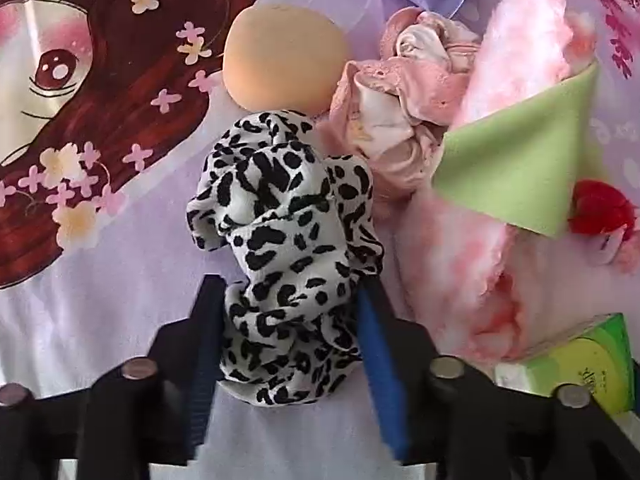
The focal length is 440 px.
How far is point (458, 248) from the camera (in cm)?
12.5
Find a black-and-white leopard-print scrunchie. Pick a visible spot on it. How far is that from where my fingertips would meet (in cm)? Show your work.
Where the fingertips would meet: pixel (286, 290), depth ≈ 13.1 cm
Black-and-white leopard-print scrunchie: pixel (290, 208), depth ≈ 11.1 cm
Forward = object depth - fingertip depth = 11.1 - 13.1 = -2.0 cm
Right of the fingertips ≈ 0.1 cm
Down from the fingertips ≈ -2.7 cm
Total distance = sqrt(forward^2 + right^2 + down^2) = sqrt((-2.0)^2 + 0.1^2 + (-2.7)^2) = 3.4 cm
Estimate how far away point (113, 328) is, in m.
0.125
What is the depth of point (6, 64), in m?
0.148
